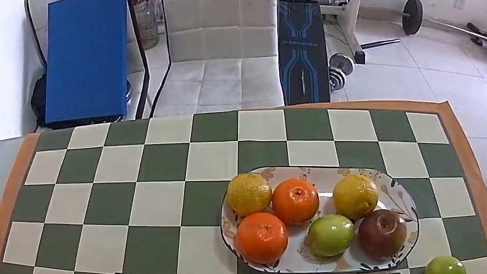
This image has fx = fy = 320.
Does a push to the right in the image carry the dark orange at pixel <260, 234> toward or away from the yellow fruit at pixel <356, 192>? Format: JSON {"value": "toward"}
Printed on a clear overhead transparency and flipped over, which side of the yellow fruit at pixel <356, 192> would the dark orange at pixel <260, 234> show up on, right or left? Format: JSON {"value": "right"}
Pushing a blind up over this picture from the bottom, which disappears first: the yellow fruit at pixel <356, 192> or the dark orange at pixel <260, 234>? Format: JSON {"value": "the dark orange"}
